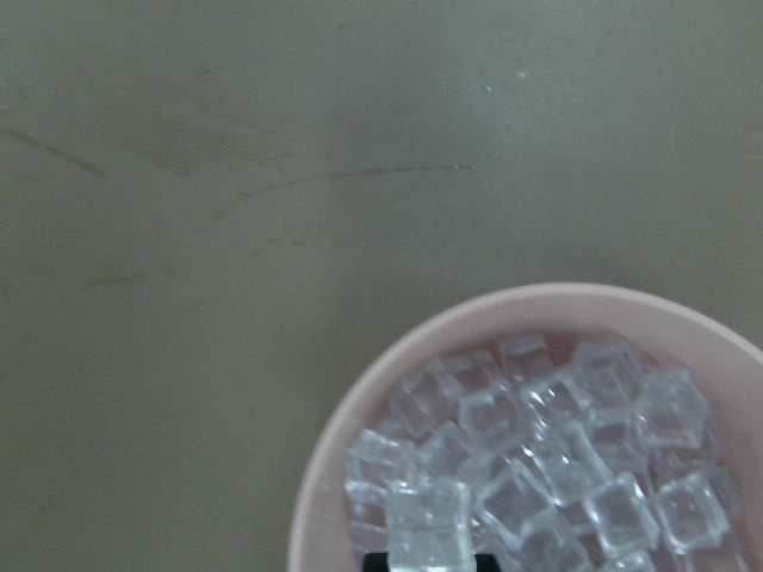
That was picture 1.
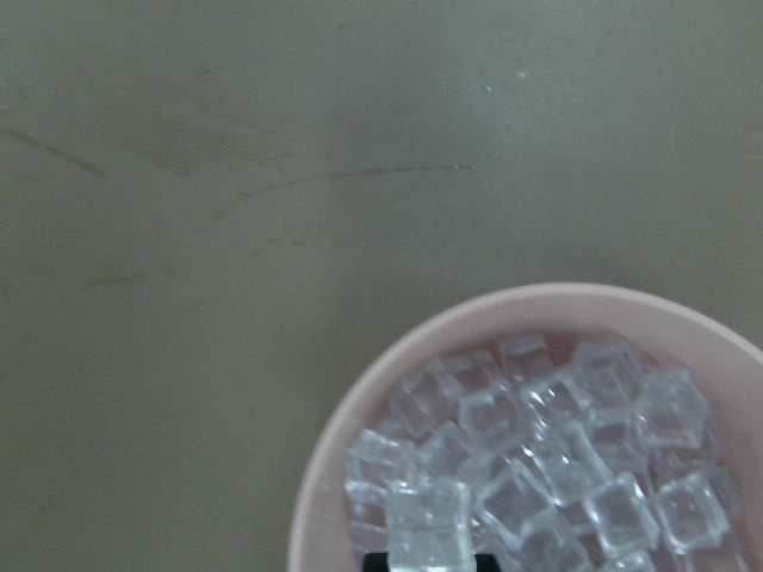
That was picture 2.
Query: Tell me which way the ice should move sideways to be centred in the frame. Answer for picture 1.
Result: left
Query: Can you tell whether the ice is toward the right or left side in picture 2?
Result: right
